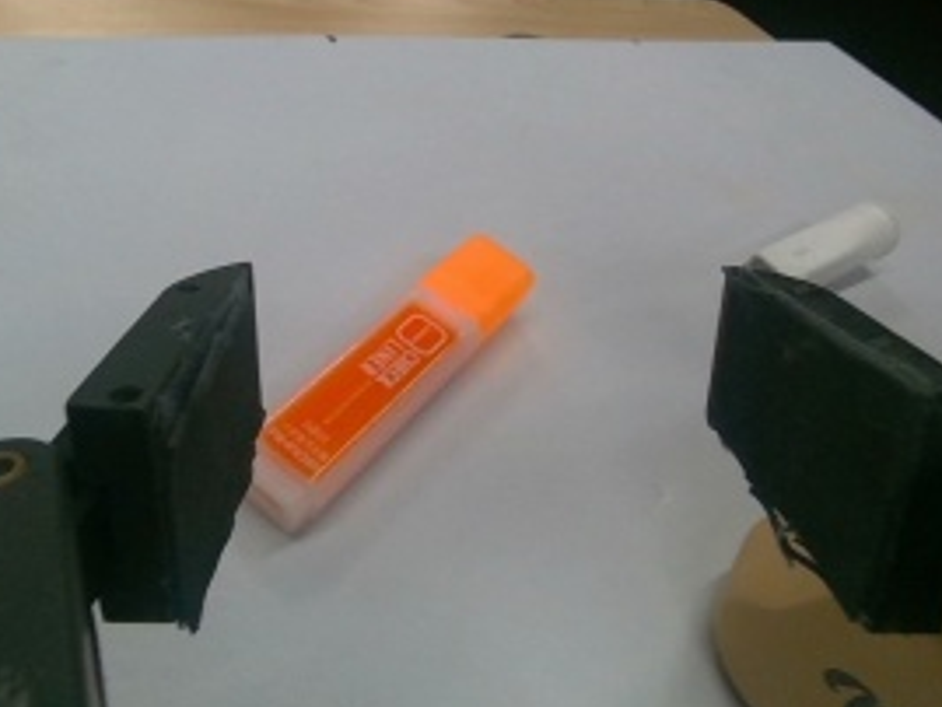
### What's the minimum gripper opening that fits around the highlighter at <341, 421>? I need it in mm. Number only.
23

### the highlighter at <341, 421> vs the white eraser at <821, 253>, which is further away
white eraser

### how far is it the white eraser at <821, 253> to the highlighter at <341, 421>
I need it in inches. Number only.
8.5

